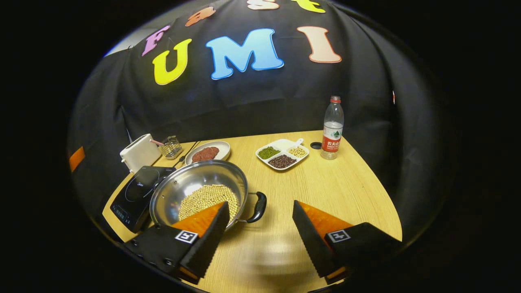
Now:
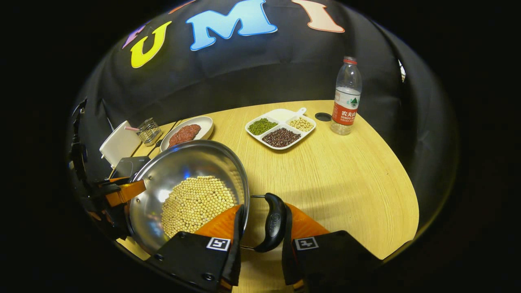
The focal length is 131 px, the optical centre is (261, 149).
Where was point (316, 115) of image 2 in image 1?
[311, 144]
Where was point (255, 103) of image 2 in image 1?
[264, 131]
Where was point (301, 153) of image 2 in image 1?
[295, 172]
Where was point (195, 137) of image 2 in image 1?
[215, 157]
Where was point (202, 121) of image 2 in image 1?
[220, 144]
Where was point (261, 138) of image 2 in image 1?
[267, 161]
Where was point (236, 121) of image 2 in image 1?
[248, 147]
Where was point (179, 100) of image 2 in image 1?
[199, 123]
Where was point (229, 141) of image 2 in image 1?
[243, 163]
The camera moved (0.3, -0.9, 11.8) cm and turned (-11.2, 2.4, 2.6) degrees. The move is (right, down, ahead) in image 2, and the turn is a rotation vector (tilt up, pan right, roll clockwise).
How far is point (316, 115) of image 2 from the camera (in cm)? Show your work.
In image 1: (311, 144)
Lens distortion: too large to triangulate
Estimated depth: about 38.9 cm
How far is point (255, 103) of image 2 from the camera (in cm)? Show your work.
In image 1: (264, 131)
Lens distortion: too large to triangulate
Estimated depth: about 53.0 cm
